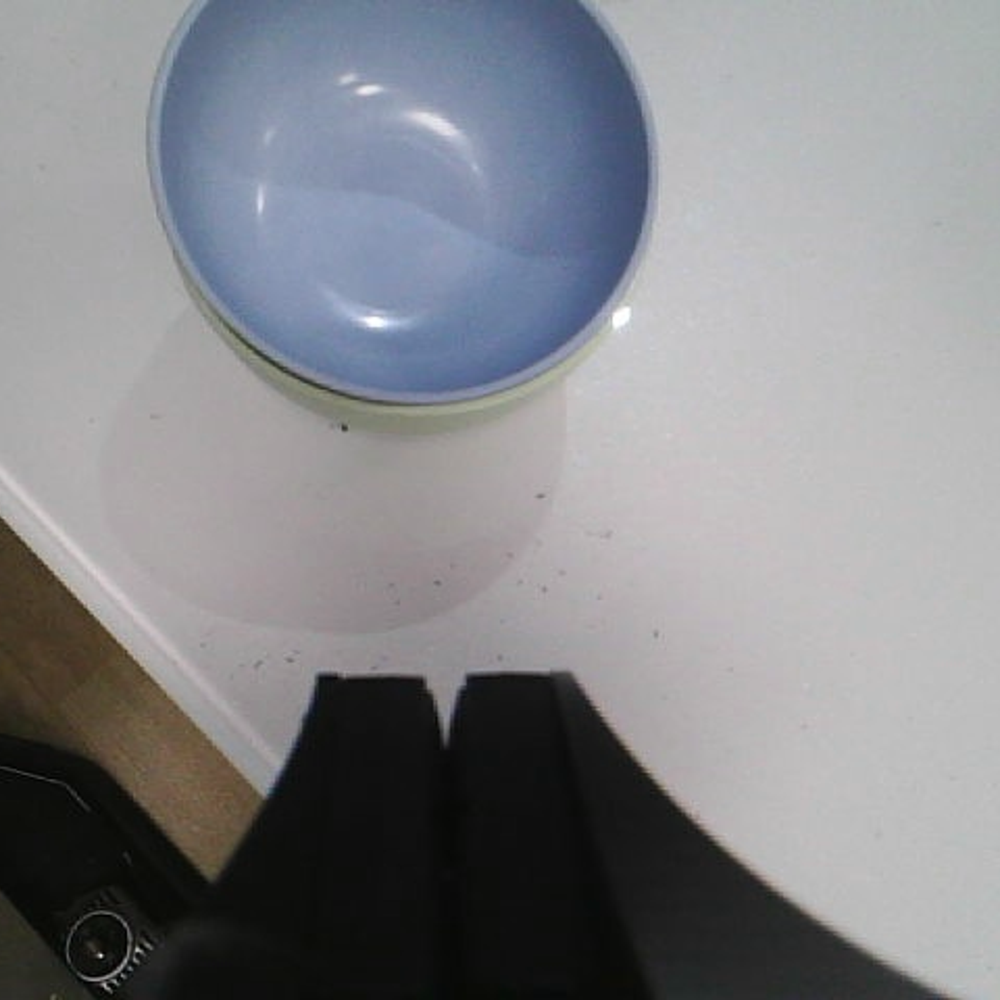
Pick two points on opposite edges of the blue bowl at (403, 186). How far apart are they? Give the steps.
Actual size: about 13.2 cm
Opposite edges: (157, 202), (653, 202)
Size in the image = 653 - 157 = 496 px
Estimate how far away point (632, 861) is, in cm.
7.9
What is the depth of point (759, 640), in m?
0.30
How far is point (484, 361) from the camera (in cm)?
30.2
